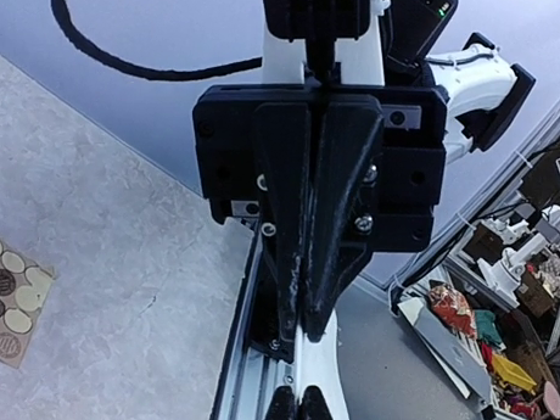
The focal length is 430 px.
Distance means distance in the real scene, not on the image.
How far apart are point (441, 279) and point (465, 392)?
391 millimetres

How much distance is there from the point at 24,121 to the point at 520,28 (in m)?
0.756

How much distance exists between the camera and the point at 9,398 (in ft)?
0.885

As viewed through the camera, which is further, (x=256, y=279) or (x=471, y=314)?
(x=471, y=314)

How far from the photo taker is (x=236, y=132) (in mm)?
161

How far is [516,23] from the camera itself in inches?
22.30

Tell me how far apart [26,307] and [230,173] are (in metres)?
0.283

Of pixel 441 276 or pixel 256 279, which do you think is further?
pixel 441 276

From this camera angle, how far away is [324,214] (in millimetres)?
121

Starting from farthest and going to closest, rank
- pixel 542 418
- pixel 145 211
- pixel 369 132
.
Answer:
pixel 542 418 → pixel 145 211 → pixel 369 132

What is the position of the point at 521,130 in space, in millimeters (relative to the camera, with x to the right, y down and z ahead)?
(412, -132, 646)

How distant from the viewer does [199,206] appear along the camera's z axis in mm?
643

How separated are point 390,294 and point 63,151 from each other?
0.613 metres

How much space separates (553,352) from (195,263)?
3.547 metres

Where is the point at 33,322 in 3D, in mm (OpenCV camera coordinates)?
(-220, 102, 334)

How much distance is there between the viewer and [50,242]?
41.1 cm

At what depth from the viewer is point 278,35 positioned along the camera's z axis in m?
0.134

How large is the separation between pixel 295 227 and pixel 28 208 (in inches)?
16.11

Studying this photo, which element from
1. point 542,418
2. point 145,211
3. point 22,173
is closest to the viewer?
point 22,173

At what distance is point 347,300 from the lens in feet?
2.285

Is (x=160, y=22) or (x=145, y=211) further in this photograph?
(x=160, y=22)

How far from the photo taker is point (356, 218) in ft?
0.518

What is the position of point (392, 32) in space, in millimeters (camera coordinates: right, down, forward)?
(61, -96, 214)
